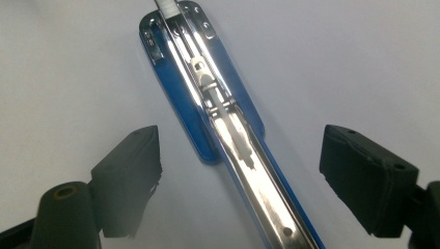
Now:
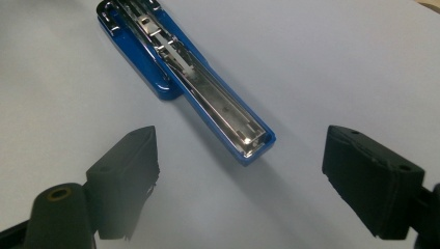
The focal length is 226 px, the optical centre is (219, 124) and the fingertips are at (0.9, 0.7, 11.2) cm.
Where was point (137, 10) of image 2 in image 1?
[190, 46]
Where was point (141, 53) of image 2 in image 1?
[186, 96]
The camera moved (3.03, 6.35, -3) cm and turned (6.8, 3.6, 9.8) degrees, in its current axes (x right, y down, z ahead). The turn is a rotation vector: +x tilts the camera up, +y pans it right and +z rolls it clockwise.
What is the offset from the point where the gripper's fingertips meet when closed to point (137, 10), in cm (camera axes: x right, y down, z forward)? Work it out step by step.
Same point in image 1: (190, 46)
Lens distortion: small
Corrected for the turn = (190, 46) rotated by (-6.8, -3.6, -9.8) degrees = (166, 81)
Disparity in y = 81 - 10 = 71 px
Pixels from centre = 81 - 124 = -43 px
Depth = (focal length * move down - pixels from centre * move ahead) / disparity = (226 * 6.35 - (-43) * (-3)) / 71 = (1435.1 - 129) / 71 = 1306.1 / 71 = 18.4 cm
Right of the camera = (x - centre x) * depth / focal length = (137 - 219) * 18.4 / 226 = -6.7 cm
Down from the camera = (y - centre y) * depth / focal length = (10 - 124) * 18.4 / 226 = -9.3 cm
Offset = (right, down, depth) - fingertips = (-6.7, -9.3, 18.4) - (0.9, 0.7, 11.2) = (-7.6, -10.0, 7.2) cm
If I closed now, would that point be between the fingertips? no
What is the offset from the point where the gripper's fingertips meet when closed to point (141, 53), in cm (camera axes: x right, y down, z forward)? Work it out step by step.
Same point in image 1: (186, 96)
Lens distortion: small
Corrected for the turn = (186, 96) rotated by (-6.8, -3.6, -9.8) degrees = (170, 130)
Disparity in y = 130 - 53 = 77 px
Pixels from centre = 130 - 124 = 6 px
Depth = (focal length * move down - pixels from centre * move ahead) / disparity = (226 * 6.35 - 6 * (-3)) / 77 = (1435.1 - (-18)) / 77 = 1453.1 / 77 = 18.9 cm
Right of the camera = (x - centre x) * depth / focal length = (141 - 219) * 18.9 / 226 = -6.5 cm
Down from the camera = (y - centre y) * depth / focal length = (53 - 124) * 18.9 / 226 = -5.9 cm
Offset = (right, down, depth) - fingertips = (-6.5, -5.9, 18.9) - (0.9, 0.7, 11.2) = (-7.4, -6.6, 7.7) cm
If I closed now, would that point be between the fingertips? no
